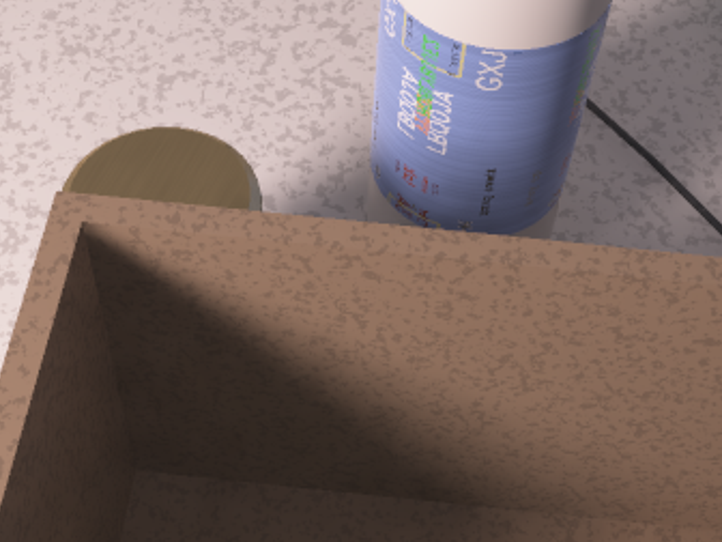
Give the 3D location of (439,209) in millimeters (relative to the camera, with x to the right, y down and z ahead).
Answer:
(33, -26, 542)

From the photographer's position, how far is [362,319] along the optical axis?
421 millimetres

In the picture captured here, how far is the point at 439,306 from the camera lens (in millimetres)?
410

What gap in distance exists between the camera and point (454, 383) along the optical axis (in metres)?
0.449

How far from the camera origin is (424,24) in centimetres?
46.5

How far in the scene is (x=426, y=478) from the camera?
51.0 centimetres

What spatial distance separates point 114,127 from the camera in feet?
2.080

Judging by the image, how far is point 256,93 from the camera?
65.0cm

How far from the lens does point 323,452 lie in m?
0.500

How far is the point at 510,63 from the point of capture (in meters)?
0.465
